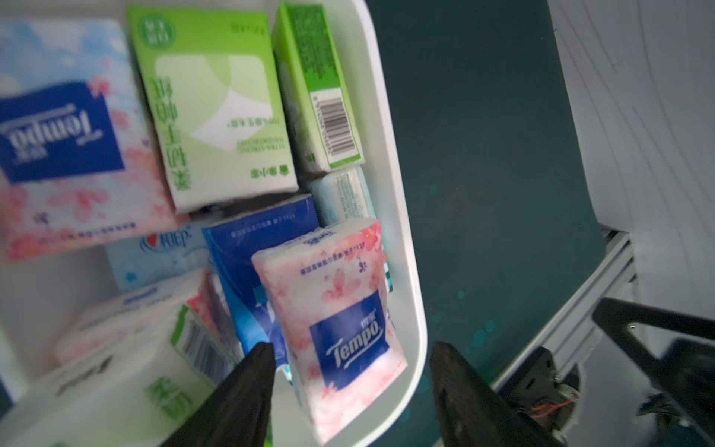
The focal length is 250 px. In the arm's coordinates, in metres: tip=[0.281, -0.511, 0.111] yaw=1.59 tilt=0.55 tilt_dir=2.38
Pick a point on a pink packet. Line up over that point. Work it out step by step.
Pink packet: pixel (340, 293)
Where the gripper would land: (348, 349)
Error right in the picture ≈ -0.003 m
Error up in the picture ≈ 0.021 m
Picture right, in the arm's axes = (cos(yaw), sin(yaw)) = (cos(1.59), sin(1.59)) = (-0.019, 1.000)
Picture up, in the arm's axes = (-sin(yaw), cos(yaw)) = (-1.000, -0.019)
Move = error right × picture right + error up × picture up = -0.003 × (-0.019, 1.000) + 0.021 × (-1.000, -0.019) = (-0.021, -0.003) m
Goal = tip + move = (0.281, -0.511) + (-0.021, -0.003) = (0.260, -0.514) m
Distance to move = √((-0.021)² + (-0.003)²) = 0.021 m
Lined up before the move (within 0.02 m)? 0.021 ≥ 0.02, so no
